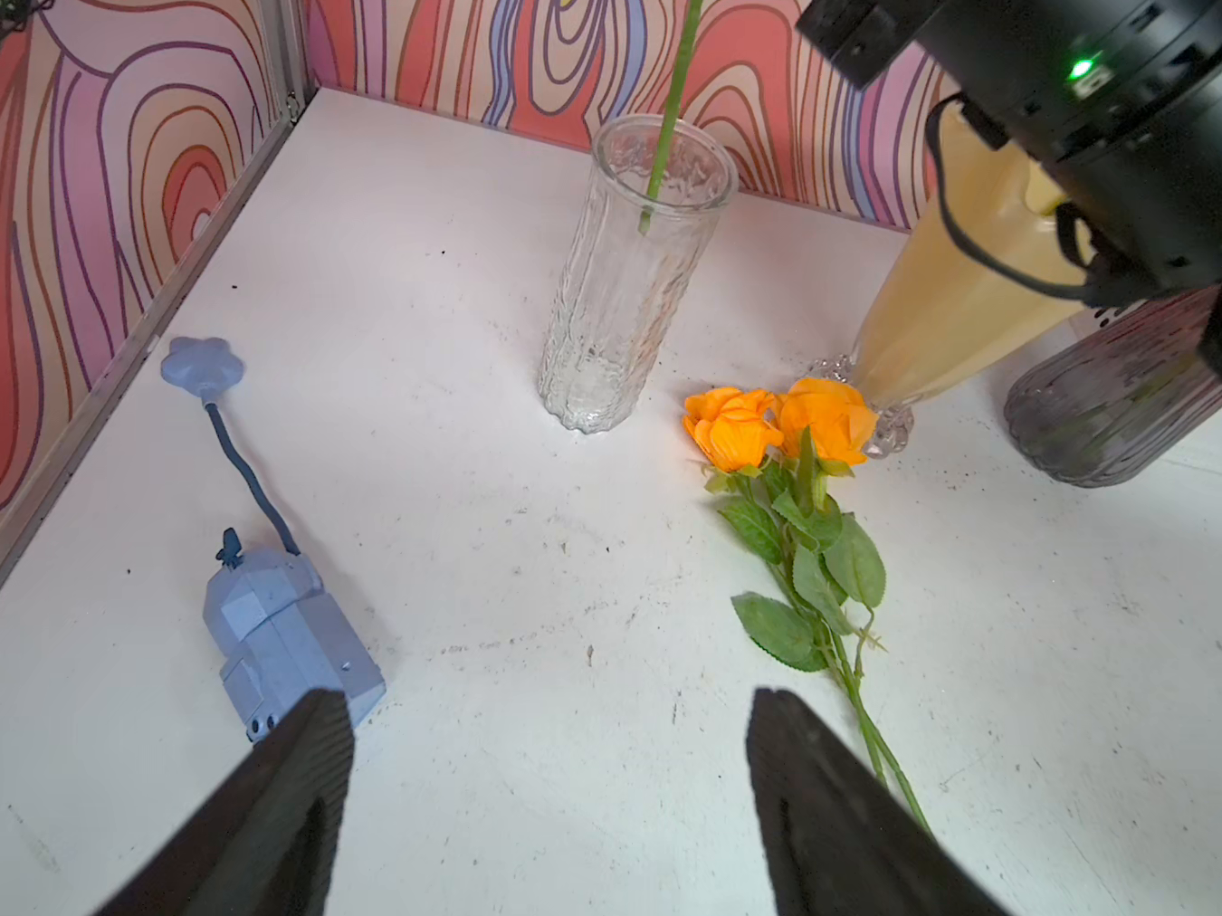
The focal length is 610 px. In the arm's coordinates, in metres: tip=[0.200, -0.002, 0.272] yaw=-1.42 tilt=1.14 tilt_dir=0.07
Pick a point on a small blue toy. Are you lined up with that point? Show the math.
Small blue toy: pixel (284, 636)
Spot straight below the gripper: (451, 835)
Error right in the image ≈ -0.088 m
Error up in the image ≈ 0.069 m
Image right, in the arm's axes = (cos(yaw), sin(yaw)) = (cos(-1.42), sin(-1.42)) = (0.150, -0.989)
Image up, in the arm's axes = (-sin(yaw), cos(yaw)) = (0.989, 0.150)
Move = error right × image right + error up × image up = -0.088 × (0.150, -0.989) + 0.069 × (0.989, 0.150) = (0.055, 0.097) m
Target = tip + move = (0.200, -0.002) + (0.055, 0.097) = (0.255, 0.095) m
Length of the move = √(0.055² + 0.097²) = 0.112 m
Lined up (within 0.02 m)? 0.112 ≥ 0.02, so no
